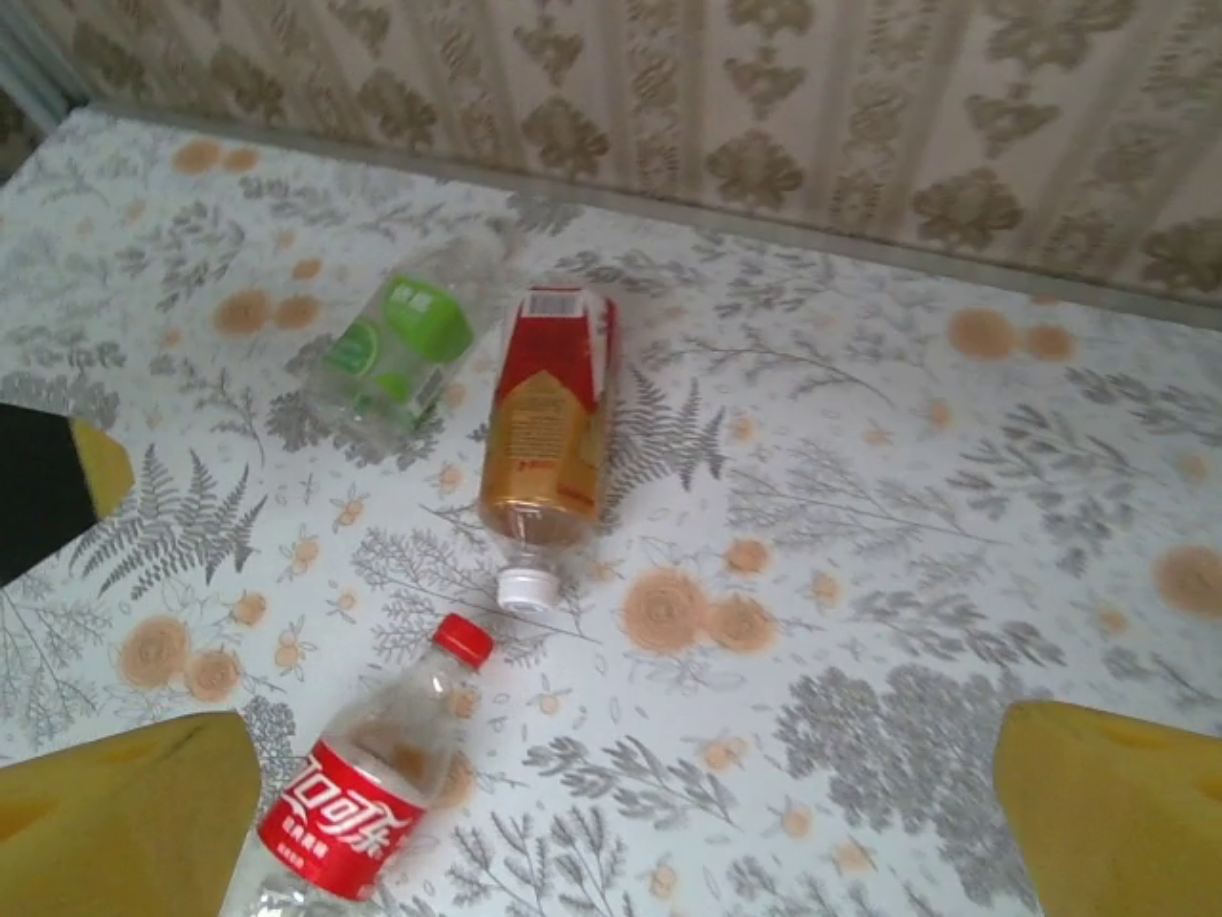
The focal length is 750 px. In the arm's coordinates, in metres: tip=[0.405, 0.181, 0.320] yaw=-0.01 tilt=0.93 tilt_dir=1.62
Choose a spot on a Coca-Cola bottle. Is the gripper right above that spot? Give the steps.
Coca-Cola bottle: pixel (375, 768)
Where the gripper would land: (673, 825)
Offset right in the picture ≈ -0.130 m
Offset up in the picture ≈ 0.023 m
Picture right, in the arm's axes = (cos(yaw), sin(yaw)) = (cos(-0.01), sin(-0.01)) = (1.000, -0.010)
Picture up, in the arm's axes = (-sin(yaw), cos(yaw)) = (0.010, 1.000)
Move = offset right × picture right + offset up × picture up = -0.130 × (1.000, -0.010) + 0.023 × (0.010, 1.000) = (-0.130, 0.024) m
Goal = tip + move = (0.405, 0.181) + (-0.130, 0.024) = (0.275, 0.205) m
Distance to move = √((-0.130)² + 0.024²) = 0.132 m
Lined up (within 0.02 m)? 0.132 ≥ 0.02, so no
